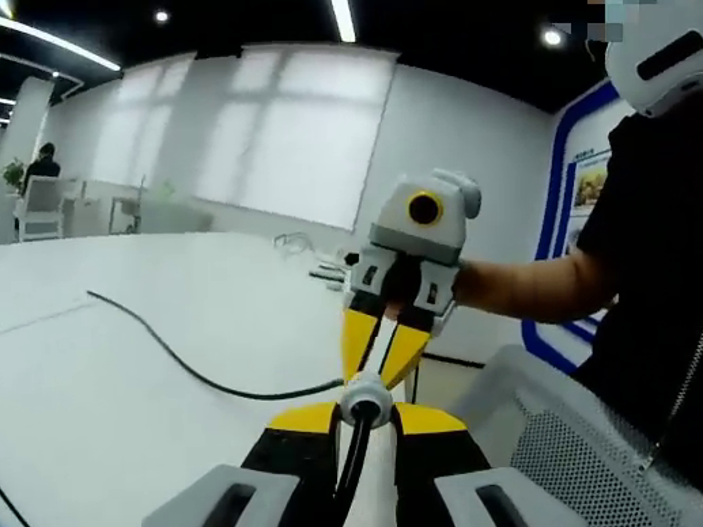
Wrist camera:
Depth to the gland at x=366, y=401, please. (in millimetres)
111 millimetres.

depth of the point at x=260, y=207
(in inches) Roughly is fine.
101 inches.

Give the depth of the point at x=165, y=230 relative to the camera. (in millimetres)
1440 millimetres.

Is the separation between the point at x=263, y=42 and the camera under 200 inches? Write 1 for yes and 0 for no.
1

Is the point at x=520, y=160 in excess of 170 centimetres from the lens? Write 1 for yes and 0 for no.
1

